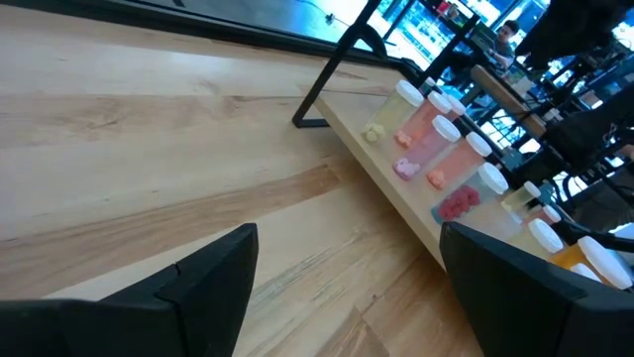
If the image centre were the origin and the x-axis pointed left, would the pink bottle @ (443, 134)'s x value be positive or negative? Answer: negative
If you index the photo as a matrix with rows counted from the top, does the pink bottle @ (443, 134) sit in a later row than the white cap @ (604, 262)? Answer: no
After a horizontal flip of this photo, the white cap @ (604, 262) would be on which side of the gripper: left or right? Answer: left
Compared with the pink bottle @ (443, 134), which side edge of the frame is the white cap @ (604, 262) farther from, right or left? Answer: left
